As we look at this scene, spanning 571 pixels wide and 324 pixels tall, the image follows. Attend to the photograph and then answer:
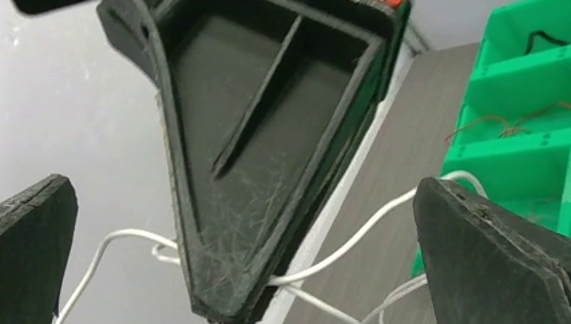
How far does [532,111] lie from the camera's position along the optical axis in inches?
26.95

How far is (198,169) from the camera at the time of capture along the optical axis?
151 mm

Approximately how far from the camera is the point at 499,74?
65.9cm

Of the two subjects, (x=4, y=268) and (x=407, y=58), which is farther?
(x=407, y=58)

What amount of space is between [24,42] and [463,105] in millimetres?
515

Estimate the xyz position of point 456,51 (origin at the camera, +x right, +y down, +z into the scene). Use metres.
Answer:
(0.262, -0.170, 0.885)

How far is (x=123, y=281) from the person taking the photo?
659mm

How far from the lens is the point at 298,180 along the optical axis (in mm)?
148

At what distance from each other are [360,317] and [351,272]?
0.071 m

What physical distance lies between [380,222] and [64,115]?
0.407 meters

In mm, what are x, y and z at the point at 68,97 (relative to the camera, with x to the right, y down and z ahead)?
(-239, -72, 626)

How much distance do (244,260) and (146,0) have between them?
84 mm

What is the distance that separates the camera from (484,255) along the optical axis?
11.0 centimetres

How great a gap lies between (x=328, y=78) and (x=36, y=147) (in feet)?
1.710

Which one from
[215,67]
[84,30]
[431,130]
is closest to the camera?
[215,67]

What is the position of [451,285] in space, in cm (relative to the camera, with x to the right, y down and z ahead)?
(3.6, 2.7, 12.8)

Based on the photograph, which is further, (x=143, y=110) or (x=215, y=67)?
(x=143, y=110)

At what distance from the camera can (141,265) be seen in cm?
67.2

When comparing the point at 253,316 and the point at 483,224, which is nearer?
the point at 483,224

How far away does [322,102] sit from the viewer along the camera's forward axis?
0.520 ft

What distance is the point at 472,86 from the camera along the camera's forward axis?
0.689 metres

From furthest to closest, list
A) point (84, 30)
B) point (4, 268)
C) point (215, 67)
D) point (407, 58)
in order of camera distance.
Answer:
point (407, 58), point (84, 30), point (215, 67), point (4, 268)

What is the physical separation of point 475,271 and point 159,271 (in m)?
0.609
